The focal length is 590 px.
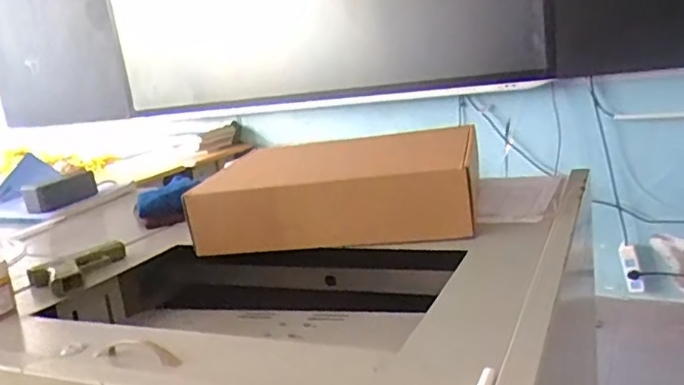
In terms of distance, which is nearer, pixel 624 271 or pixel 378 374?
pixel 378 374

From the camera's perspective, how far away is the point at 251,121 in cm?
236.1

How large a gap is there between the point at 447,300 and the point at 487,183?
320 mm

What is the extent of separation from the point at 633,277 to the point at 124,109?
198.2 cm

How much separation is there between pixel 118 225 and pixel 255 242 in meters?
0.48

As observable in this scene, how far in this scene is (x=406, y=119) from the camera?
2144 mm

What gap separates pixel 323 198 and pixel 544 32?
3.239ft

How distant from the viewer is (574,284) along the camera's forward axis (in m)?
1.88

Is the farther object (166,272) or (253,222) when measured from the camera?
(166,272)

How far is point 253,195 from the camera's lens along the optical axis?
687 mm

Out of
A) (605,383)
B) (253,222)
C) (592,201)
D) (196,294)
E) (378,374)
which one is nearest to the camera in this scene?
(378,374)

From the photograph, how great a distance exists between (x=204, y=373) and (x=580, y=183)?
54.5cm

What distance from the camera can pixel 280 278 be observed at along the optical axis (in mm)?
844

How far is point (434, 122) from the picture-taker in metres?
2.11

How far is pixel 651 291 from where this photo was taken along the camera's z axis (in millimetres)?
1878

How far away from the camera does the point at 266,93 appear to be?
2244mm

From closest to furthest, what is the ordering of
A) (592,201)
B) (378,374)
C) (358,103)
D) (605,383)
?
(378,374), (605,383), (592,201), (358,103)

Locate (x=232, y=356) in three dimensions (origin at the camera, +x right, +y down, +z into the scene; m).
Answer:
(-0.084, 0.126, 0.454)

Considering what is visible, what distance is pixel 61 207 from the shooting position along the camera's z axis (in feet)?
3.38

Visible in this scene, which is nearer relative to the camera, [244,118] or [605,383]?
[605,383]

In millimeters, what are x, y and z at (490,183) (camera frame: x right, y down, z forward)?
(201, -12, 802)

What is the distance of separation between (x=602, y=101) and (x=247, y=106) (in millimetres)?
1254

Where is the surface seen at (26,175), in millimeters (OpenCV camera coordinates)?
(-614, -33, 1148)
